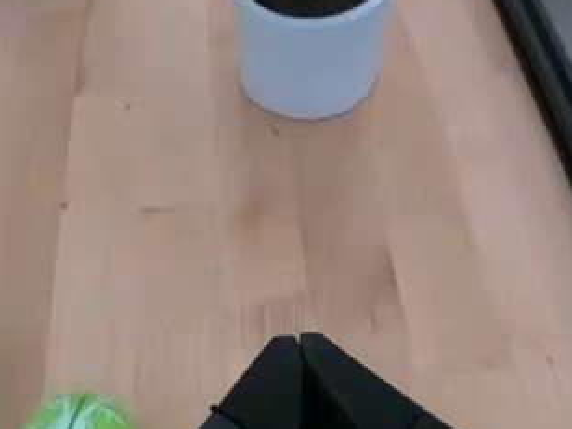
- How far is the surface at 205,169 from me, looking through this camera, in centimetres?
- Roughly 36.8 centimetres from the viewpoint.
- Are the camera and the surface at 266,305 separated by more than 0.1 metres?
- Yep
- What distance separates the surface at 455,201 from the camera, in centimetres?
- Its depth is about 35.7 centimetres.
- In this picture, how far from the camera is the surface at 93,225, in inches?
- Close to 13.5 inches.
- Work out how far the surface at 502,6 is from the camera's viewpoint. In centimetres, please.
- It's roughly 44.7 centimetres from the lens.
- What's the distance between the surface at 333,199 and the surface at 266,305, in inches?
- About 3.1 inches apart.
